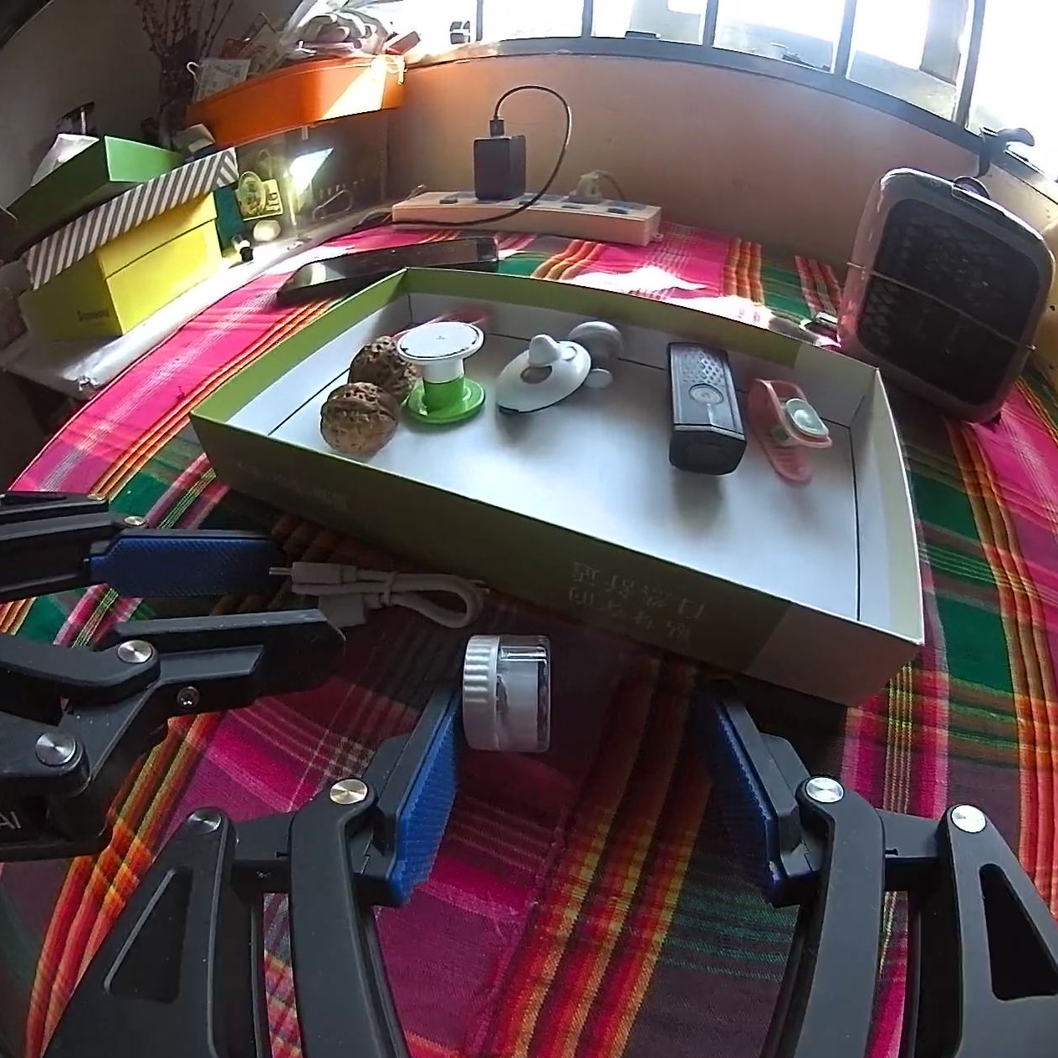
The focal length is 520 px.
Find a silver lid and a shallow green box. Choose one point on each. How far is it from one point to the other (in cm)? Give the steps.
Silver lid: pixel (506, 692), depth: about 10.4 cm
Shallow green box: pixel (585, 576), depth: about 12.4 cm
Offset in the image plane: about 2.9 cm
Depth offset = 12.4 - 10.4 = 2.0 cm
Distance = sqrt(offset in the image plane^2 + depth offset^2) = sqrt(2.9^2 + 2.0^2) = 3.5 cm
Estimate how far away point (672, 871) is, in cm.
10.2
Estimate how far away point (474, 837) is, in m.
0.105
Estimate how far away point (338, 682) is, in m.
0.126
